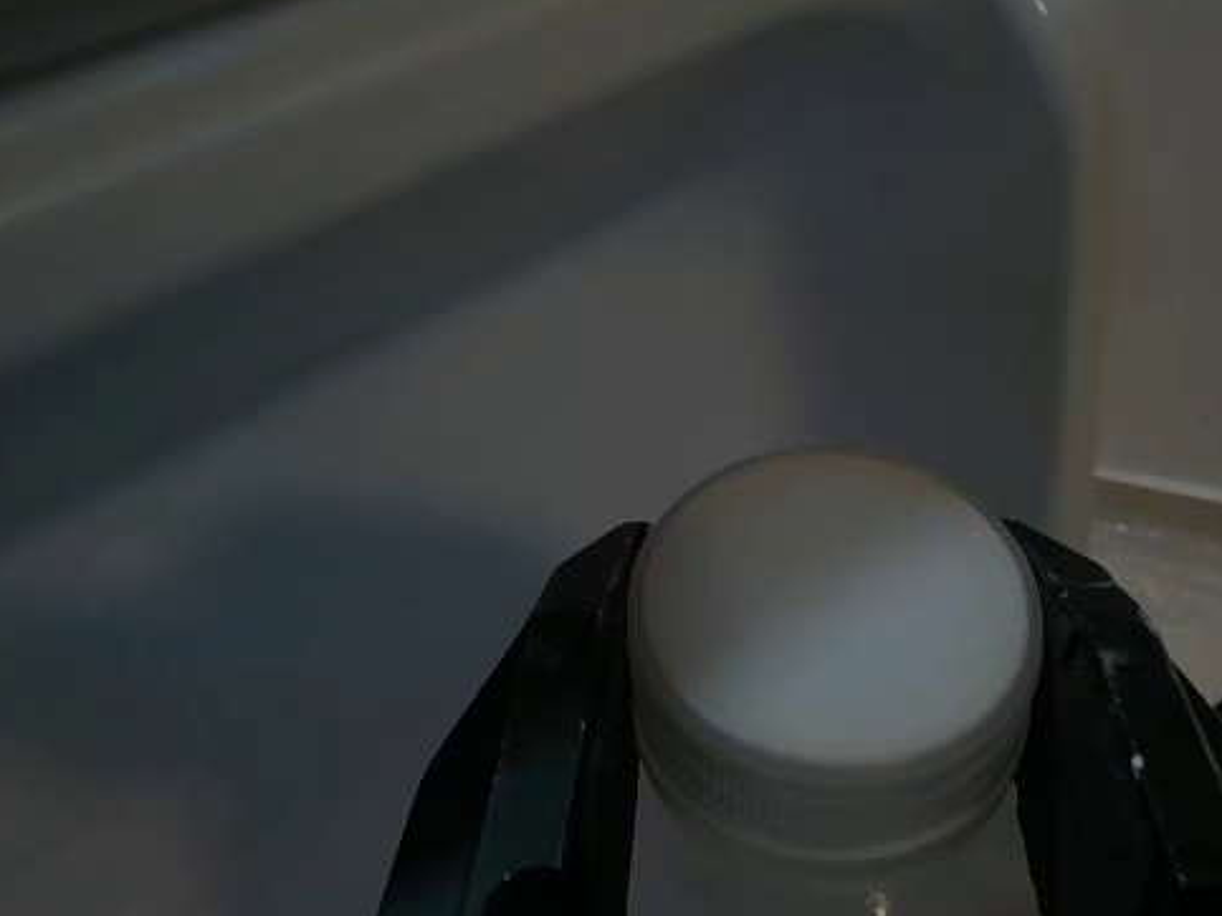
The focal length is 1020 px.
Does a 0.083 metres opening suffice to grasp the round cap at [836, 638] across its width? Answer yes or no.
yes
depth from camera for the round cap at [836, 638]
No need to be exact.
Estimated at 0.08 metres.
